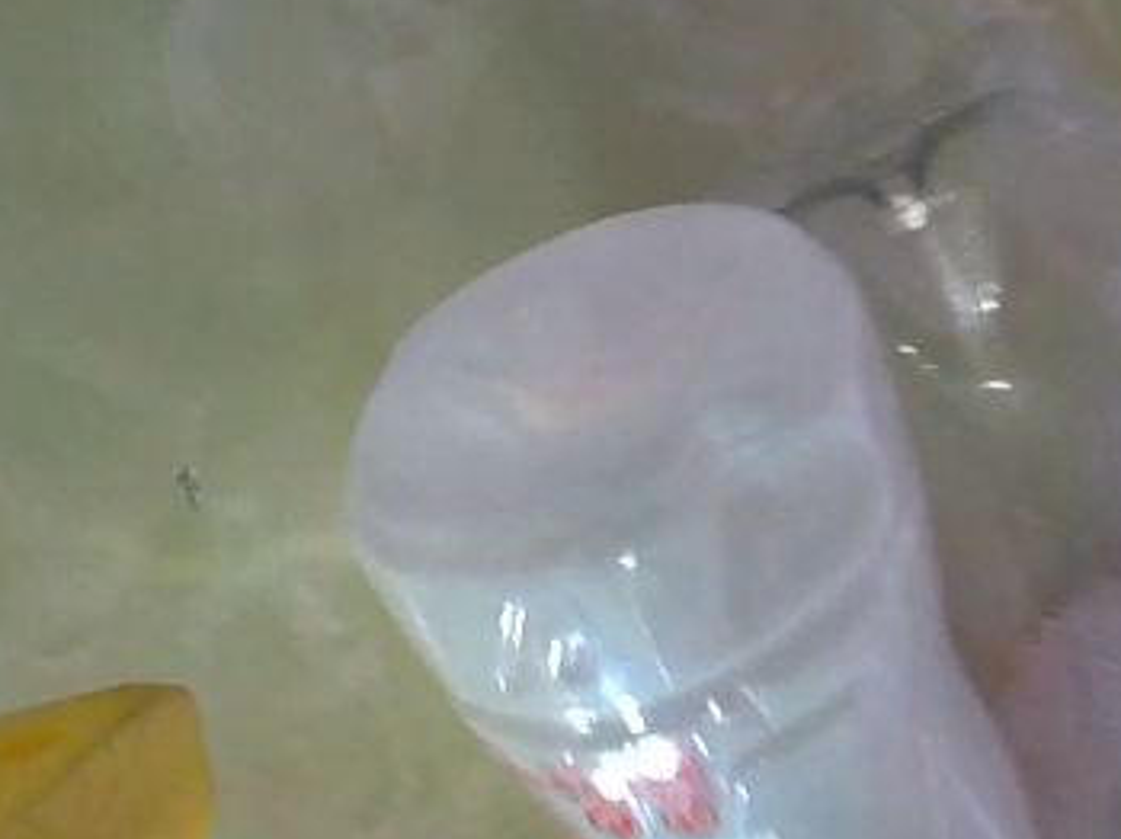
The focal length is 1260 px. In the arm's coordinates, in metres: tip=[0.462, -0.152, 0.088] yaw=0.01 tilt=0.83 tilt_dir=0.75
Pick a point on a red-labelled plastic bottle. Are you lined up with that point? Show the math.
Red-labelled plastic bottle: at (635, 478)
Where the gripper would land if lowered straight down: (600, 637)
Error right in the picture ≈ 0.003 m
Error up in the picture ≈ 0.013 m
Picture right, in the arm's axes = (cos(yaw), sin(yaw)) = (cos(0.01), sin(0.01)) = (1.000, 0.010)
Picture up, in the arm's axes = (-sin(yaw), cos(yaw)) = (-0.010, 1.000)
Move = error right × picture right + error up × picture up = 0.003 × (1.000, 0.010) + 0.013 × (-0.010, 1.000) = (0.003, 0.013) m
Goal = tip + move = (0.462, -0.152) + (0.003, 0.013) = (0.465, -0.139) m
Length of the move = √(0.003² + 0.013²) = 0.013 m
Lined up (within 0.02 m)? 0.013 < 0.02, so yes
